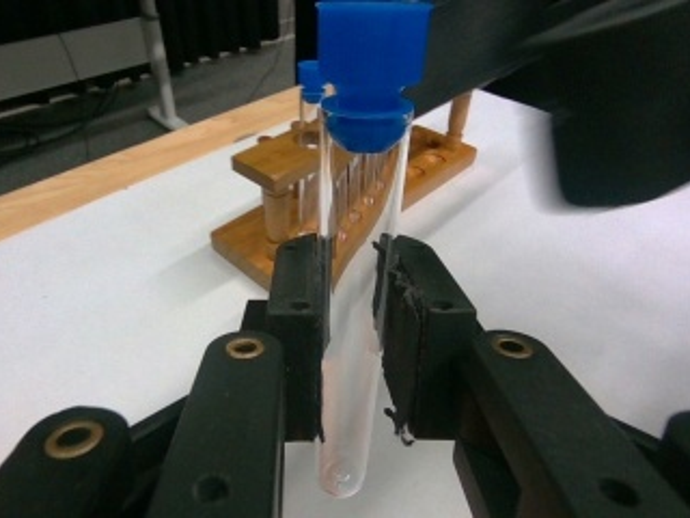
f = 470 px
(1) At what distance from the camera does the spot at (134, 55) appear?
Solution: Approximately 1.632 metres.
(2) Which one is deeper in the image, the spot at (484, 165) or the spot at (473, 482)?
Solution: The spot at (484, 165).
(3) Depth comparison between the spot at (1, 437) and the spot at (305, 210): which is farther?
Solution: The spot at (305, 210).
(4) How far is the spot at (160, 441) from me, looking through this camera?
Solution: Approximately 0.067 metres.
(5) What depth does the camera see the spot at (227, 150) at?
Solution: Approximately 0.431 metres.
